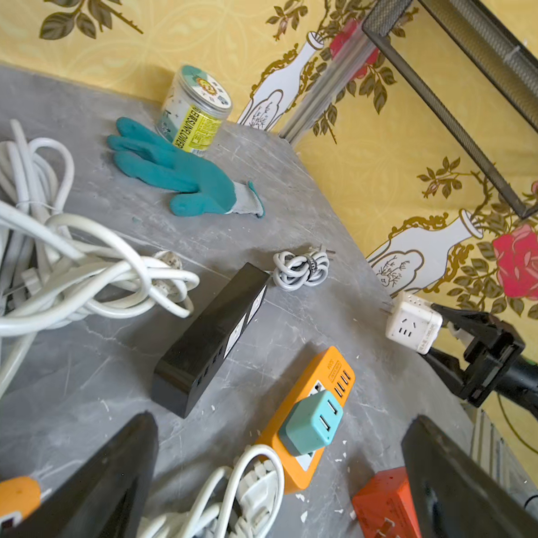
Along the camera's viewing axis, the black power strip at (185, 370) is 8.7 inches out.
To line the gripper up with the black power strip, it needs to move 2.6 inches to the left.
The teal plug at (308, 428) lies to the gripper's right.
Counting only the direction the gripper points, the teal plug at (308, 428) is ahead of the jaw tips by 3.8 inches.
